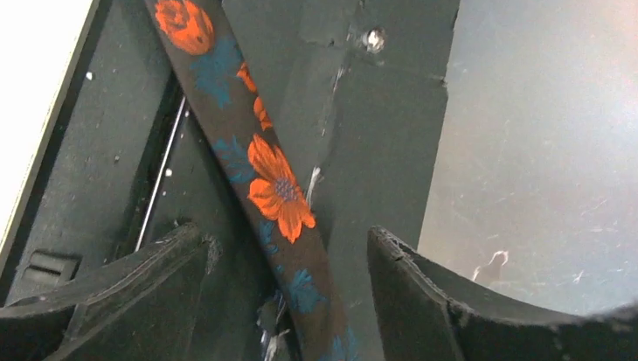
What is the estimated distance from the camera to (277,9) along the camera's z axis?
0.549 ft

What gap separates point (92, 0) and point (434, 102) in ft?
0.547

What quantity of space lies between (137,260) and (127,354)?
0.027 m

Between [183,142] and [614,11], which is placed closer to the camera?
[183,142]

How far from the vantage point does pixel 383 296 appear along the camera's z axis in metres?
0.118

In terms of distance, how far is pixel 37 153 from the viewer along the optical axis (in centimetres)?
12.2

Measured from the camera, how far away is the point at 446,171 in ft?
0.705

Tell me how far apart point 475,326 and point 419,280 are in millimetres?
33

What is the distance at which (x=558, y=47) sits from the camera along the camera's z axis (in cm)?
27.4

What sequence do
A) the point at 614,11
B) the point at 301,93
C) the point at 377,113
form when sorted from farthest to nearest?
the point at 614,11 > the point at 377,113 > the point at 301,93

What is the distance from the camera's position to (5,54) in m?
0.118

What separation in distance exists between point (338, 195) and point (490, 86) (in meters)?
0.128

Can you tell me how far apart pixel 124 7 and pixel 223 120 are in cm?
5.5

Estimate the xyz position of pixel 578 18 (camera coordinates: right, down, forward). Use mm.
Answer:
(188, -118, 287)

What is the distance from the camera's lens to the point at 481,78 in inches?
9.14

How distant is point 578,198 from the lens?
28.1 cm

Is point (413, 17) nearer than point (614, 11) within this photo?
Yes

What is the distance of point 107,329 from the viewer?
0.071 m

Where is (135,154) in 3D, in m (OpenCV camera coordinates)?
(-0.069, -0.010, 0.137)

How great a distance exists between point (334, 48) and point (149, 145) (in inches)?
3.76

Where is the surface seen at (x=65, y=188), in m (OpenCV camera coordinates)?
(-0.088, 0.003, 0.125)

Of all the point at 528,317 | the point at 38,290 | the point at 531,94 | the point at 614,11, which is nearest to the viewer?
the point at 528,317

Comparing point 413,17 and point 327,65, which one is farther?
point 413,17
